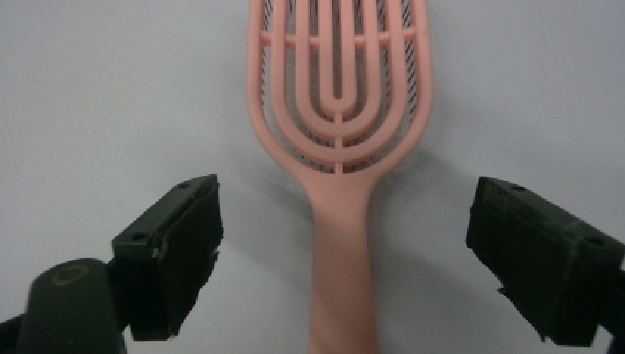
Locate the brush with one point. (339, 133)
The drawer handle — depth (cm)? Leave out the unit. no drawer handle in this image
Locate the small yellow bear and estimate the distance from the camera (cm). can't see any small yellow bear
